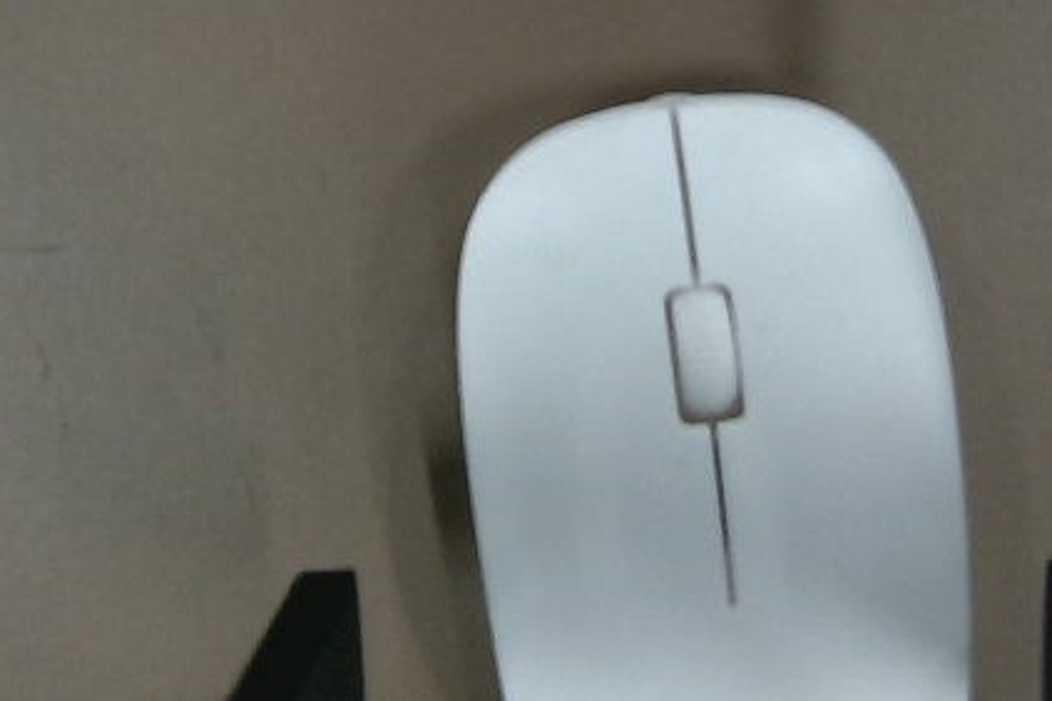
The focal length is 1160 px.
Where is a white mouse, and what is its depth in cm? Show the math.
Pixel: (712, 423)
Edges: (468, 457), (957, 425)
Span in the image = sqrt((957 - 468)^2 + (457 - 425)^2) = 490 px
Actual span ≈ 5.7 cm
Distance = focal length * actual span / span in the image = 1160 * 5.7 / 490 = 13.5 cm
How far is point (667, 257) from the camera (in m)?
0.131
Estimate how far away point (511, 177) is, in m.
0.132
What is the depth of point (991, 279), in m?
0.154
